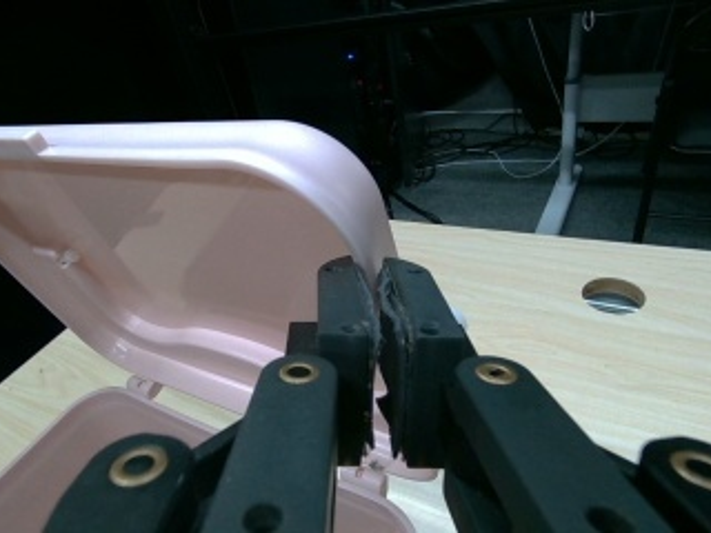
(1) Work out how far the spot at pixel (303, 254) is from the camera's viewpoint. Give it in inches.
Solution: About 6.7 in.
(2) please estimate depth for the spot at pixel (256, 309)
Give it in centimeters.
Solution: About 21.2 cm.
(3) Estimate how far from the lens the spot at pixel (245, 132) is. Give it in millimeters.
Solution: About 126 mm.
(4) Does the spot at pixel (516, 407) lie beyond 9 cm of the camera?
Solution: No.
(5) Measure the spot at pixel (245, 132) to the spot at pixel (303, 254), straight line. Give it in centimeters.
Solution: About 5.6 cm.
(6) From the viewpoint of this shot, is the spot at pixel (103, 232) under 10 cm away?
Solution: No.
